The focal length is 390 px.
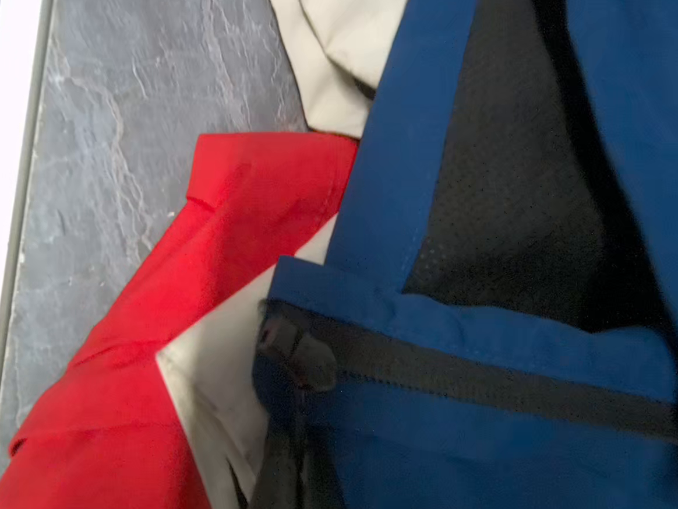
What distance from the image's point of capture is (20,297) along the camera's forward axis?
4.30 inches

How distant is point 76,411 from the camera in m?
0.09

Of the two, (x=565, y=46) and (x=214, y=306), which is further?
(x=565, y=46)

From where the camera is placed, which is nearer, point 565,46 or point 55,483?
point 55,483

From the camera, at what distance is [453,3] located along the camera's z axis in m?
0.12

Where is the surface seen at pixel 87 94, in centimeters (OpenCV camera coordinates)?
(-7.8, -4.6, 11.2)

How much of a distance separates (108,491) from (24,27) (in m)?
0.12

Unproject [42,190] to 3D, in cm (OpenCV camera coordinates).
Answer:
(-9.0, -1.8, 10.9)

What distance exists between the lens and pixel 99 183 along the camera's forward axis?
0.12 meters

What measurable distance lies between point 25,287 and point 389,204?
0.11 m

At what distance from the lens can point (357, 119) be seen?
0.14 meters

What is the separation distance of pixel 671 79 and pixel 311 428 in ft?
0.48

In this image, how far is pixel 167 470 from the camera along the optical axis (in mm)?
90

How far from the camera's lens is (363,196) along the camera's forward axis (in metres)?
0.11

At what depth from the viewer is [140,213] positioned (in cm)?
12.2

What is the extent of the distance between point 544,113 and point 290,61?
0.08 meters

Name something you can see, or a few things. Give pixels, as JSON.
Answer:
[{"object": "zipper slider", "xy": [297, 360]}]
